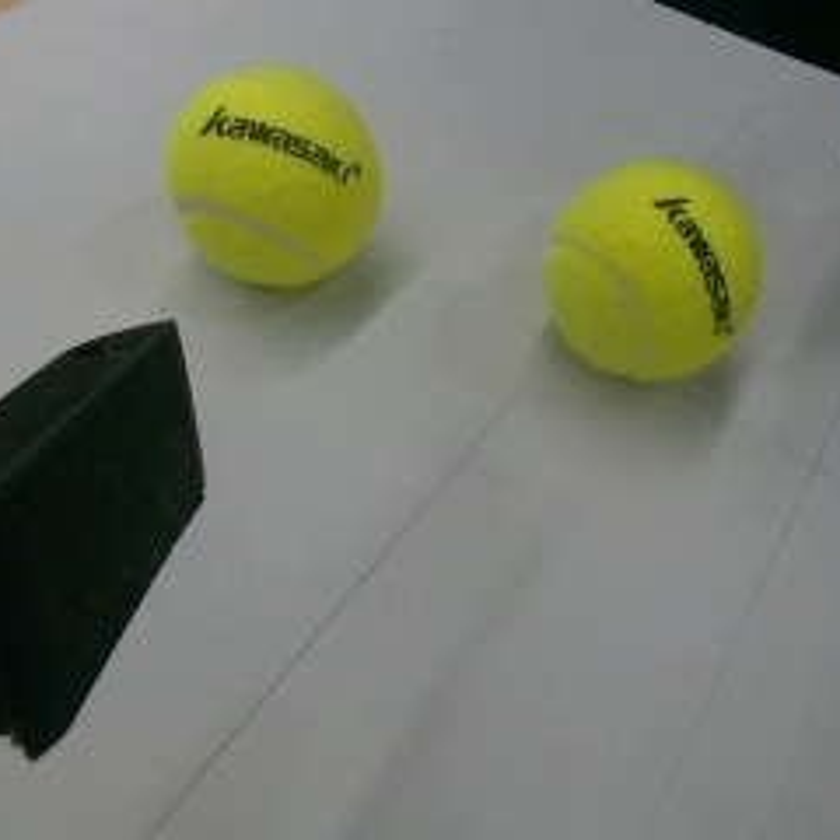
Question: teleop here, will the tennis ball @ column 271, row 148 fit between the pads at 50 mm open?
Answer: No.

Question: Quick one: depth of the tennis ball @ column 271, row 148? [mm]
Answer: Approximately 213 mm.

